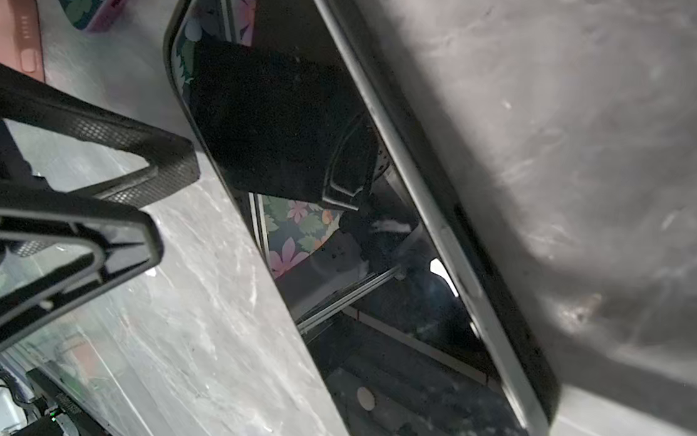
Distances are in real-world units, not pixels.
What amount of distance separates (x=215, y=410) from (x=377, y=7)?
227 millimetres

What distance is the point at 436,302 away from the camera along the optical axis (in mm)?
104

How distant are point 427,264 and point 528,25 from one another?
0.178ft

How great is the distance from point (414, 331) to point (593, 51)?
0.244 feet

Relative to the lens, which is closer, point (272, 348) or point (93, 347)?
point (272, 348)

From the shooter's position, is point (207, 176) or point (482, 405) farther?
point (207, 176)

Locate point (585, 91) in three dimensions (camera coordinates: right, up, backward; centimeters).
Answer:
(4.7, 2.4, -7.9)

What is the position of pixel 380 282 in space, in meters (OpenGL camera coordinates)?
(0.010, -0.017, -0.115)

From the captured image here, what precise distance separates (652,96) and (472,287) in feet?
0.170

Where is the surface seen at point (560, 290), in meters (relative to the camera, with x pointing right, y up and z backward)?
(0.051, -0.016, -0.094)

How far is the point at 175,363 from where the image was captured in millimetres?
265

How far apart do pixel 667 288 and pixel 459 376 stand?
0.051m

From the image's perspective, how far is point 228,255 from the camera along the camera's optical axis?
0.612 feet

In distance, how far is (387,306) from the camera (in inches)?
4.55

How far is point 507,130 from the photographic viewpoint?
9.1 cm

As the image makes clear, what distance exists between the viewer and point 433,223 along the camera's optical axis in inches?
3.89

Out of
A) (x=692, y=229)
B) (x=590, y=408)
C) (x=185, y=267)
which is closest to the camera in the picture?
(x=692, y=229)

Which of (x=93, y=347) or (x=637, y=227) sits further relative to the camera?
(x=93, y=347)

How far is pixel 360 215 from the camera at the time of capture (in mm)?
113

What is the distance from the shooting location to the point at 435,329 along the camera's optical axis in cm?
10.6

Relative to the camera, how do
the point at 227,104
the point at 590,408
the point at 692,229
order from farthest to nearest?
the point at 227,104 > the point at 590,408 > the point at 692,229

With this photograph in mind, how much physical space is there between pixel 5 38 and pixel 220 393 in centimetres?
20.1

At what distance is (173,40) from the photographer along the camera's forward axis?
147 mm
